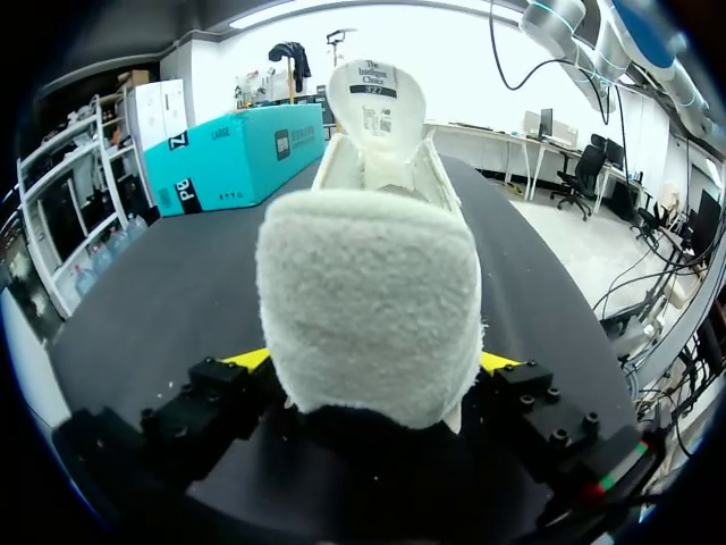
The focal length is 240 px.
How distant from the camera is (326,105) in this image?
221.7 centimetres

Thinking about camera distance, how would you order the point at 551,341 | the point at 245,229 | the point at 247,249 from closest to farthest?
the point at 551,341
the point at 247,249
the point at 245,229

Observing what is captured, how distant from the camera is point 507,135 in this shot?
2037 mm

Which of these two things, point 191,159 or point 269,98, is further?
point 269,98

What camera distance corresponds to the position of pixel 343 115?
0.448 feet

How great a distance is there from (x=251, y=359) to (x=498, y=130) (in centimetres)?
318.1

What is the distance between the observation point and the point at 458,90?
86.98 inches

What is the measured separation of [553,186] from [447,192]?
3894 mm

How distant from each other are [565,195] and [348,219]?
3503mm

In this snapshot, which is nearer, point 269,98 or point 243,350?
point 243,350

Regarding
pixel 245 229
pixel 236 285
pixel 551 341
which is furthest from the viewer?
pixel 245 229

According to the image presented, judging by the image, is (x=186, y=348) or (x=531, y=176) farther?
(x=531, y=176)

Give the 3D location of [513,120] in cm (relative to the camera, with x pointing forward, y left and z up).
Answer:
(229.8, -192.0, 193.5)

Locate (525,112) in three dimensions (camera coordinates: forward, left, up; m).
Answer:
(2.160, -2.089, 2.043)

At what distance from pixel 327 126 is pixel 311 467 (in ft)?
9.290

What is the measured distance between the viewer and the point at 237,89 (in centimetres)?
238.2

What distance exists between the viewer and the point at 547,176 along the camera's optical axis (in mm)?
2597

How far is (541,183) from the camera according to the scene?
2665mm

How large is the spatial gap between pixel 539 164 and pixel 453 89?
4.551 ft

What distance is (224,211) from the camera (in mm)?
345

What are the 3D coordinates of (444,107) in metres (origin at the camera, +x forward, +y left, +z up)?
(2.390, -0.942, 1.988)

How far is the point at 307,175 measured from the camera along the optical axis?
0.456m

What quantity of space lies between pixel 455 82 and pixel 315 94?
1.701m
